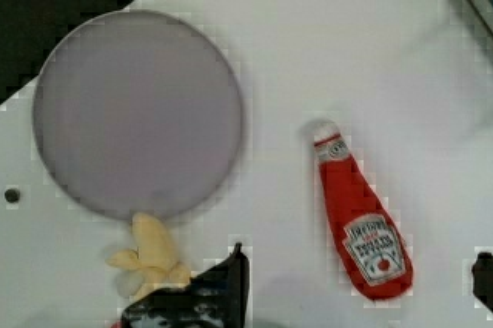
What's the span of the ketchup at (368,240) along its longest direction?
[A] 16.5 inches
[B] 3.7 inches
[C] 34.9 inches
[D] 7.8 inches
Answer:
[D]
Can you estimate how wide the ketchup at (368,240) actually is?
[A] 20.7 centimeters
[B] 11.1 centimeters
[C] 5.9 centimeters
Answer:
[C]
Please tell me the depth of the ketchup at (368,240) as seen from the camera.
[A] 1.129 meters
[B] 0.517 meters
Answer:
[B]
